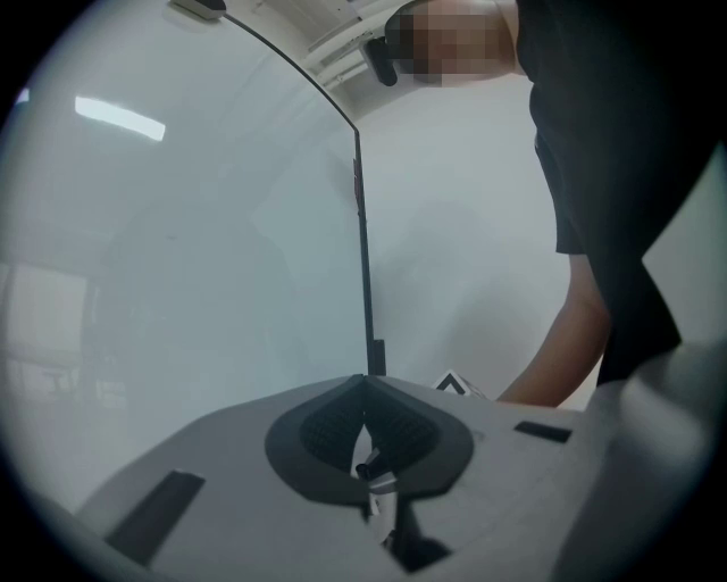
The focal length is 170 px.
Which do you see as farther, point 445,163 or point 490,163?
point 445,163

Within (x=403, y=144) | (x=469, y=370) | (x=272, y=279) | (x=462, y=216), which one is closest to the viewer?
(x=272, y=279)

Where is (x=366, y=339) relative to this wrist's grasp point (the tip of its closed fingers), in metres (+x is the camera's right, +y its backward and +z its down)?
(-0.004, -0.170, 0.028)

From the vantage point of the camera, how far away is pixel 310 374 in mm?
177

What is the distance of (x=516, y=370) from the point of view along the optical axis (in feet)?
1.27

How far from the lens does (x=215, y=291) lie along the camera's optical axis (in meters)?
0.11

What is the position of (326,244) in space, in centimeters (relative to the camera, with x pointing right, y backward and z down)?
(-5.3, -23.4, -6.5)

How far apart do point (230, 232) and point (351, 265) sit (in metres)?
0.18

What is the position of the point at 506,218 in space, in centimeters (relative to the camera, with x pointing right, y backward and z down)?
(48.5, -46.2, -24.7)

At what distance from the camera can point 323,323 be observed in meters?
0.21

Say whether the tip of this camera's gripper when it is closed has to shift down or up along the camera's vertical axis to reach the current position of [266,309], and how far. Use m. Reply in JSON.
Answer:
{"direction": "up", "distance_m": 0.036}

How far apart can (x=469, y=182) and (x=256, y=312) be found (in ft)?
2.58

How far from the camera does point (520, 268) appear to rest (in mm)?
424

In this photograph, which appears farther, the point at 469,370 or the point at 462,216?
the point at 462,216

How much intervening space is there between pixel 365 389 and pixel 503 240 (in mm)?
628

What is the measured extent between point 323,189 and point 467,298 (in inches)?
20.17

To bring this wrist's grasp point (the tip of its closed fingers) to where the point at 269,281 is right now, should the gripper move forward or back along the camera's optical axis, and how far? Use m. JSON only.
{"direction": "forward", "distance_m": 0.046}

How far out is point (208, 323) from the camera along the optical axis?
4.09 inches

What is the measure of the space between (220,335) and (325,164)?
0.30m

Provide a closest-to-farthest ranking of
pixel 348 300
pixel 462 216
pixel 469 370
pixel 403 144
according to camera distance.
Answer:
pixel 348 300 → pixel 469 370 → pixel 462 216 → pixel 403 144

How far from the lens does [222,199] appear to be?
119mm

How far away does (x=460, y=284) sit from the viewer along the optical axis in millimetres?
524

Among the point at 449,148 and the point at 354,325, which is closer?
the point at 354,325

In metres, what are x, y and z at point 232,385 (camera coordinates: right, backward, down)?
(-0.107, -0.108, 0.077)

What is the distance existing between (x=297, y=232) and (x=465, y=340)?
550mm

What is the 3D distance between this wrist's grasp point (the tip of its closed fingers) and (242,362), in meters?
0.11

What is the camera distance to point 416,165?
2.229 feet
